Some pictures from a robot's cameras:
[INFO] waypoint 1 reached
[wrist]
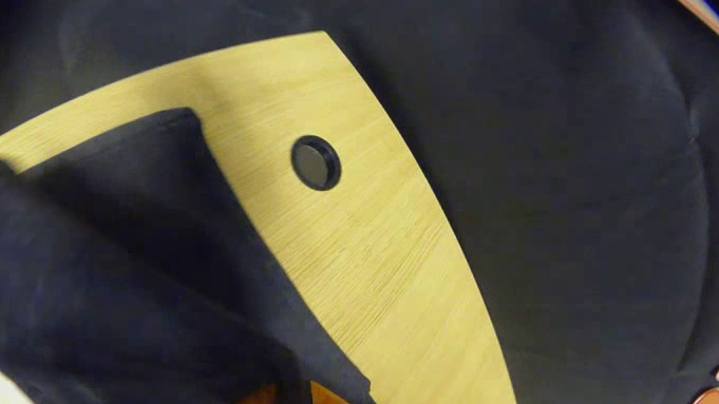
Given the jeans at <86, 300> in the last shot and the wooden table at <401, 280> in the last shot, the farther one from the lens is the wooden table.
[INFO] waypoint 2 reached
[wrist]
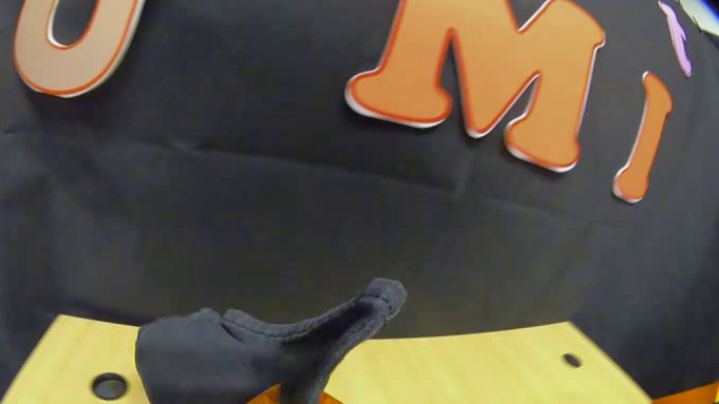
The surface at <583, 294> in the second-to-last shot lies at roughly 0.40 m from the camera.
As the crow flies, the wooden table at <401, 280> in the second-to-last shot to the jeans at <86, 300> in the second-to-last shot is 0.33 m.
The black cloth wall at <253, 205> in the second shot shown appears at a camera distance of 0.39 m.
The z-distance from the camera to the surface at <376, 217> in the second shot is 0.44 m.
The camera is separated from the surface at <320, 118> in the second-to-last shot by 0.37 m.
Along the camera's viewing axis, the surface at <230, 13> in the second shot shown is 0.27 m out.
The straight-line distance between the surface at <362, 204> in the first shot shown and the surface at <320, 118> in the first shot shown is 0.12 m.
